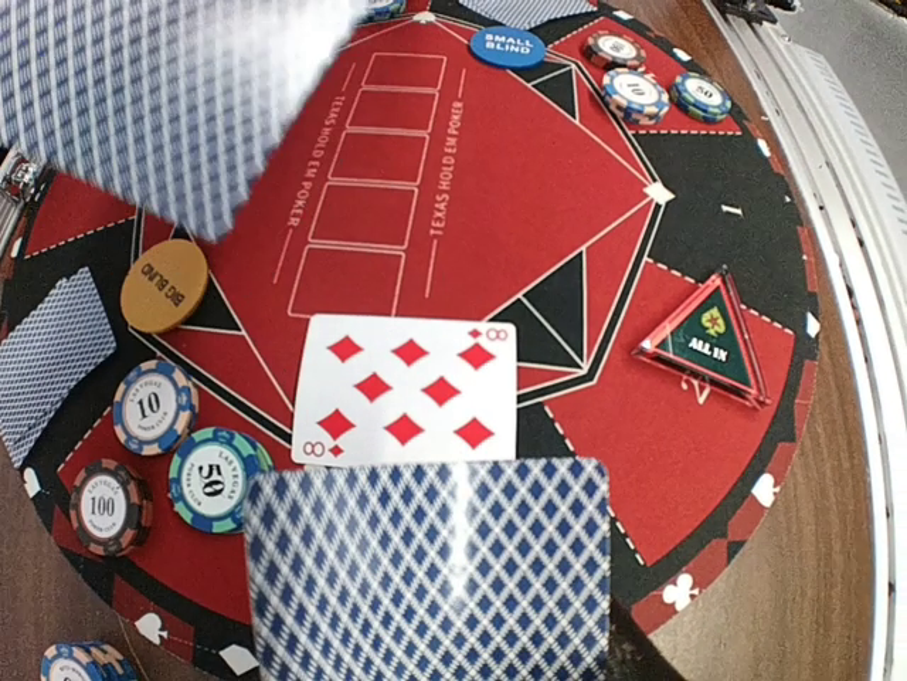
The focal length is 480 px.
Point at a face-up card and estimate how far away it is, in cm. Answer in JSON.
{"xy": [394, 389], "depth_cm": 18.1}
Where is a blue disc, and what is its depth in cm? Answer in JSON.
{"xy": [502, 46], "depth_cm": 25.7}
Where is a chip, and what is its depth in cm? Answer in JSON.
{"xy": [156, 400], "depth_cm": 16.5}
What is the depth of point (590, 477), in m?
0.072
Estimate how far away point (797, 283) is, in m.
0.212
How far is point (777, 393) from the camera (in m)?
0.189
